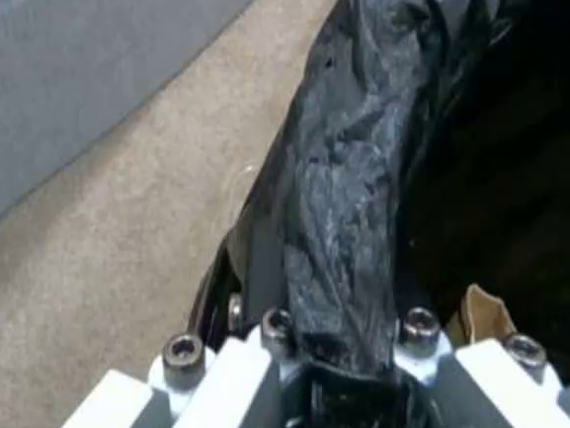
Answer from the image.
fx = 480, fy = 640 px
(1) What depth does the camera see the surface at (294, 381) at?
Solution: Roughly 9.3cm from the viewpoint.
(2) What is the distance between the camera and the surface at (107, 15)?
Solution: That's 46.8cm.
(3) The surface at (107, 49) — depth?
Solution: It's 48.9cm away.
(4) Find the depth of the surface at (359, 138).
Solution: Looks like 10.6cm.
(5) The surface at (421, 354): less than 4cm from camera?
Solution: no
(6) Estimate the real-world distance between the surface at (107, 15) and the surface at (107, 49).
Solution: It's about 3.0cm.
